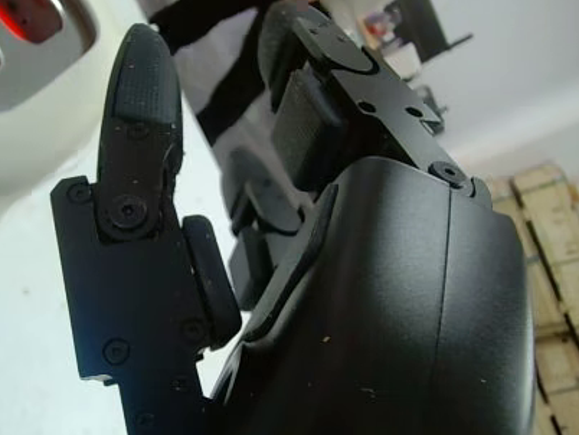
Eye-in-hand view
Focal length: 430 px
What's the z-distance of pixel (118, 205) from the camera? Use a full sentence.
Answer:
The range from the camera to pixel (118, 205) is 2.9 in.
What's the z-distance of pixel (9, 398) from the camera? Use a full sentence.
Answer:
The range from the camera to pixel (9, 398) is 8.9 in.
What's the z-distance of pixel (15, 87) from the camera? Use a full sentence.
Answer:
The range from the camera to pixel (15, 87) is 4.8 in.
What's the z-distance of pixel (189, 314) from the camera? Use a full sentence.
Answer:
The range from the camera to pixel (189, 314) is 2.7 in.
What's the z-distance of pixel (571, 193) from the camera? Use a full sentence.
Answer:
The range from the camera to pixel (571, 193) is 155.6 in.
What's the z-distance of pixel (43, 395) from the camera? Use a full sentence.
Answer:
The range from the camera to pixel (43, 395) is 9.7 in.
